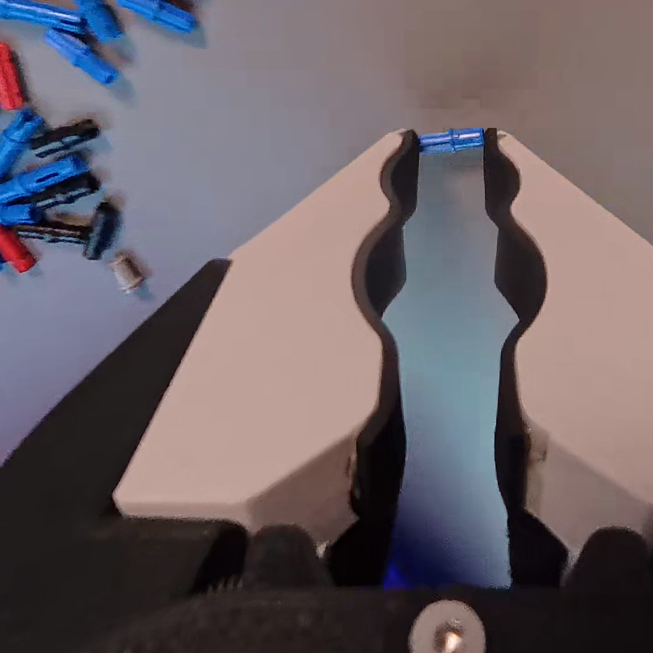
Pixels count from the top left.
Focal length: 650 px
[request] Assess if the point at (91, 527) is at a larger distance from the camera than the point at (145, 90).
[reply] No
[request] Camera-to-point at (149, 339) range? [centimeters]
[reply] 9.0
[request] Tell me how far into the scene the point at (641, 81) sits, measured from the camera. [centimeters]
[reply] 13.2
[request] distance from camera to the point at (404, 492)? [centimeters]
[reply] 23.3
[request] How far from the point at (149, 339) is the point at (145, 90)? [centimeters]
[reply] 9.2
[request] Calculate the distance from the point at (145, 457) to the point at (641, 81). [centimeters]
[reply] 12.7
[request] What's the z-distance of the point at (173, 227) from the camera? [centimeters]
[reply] 18.2
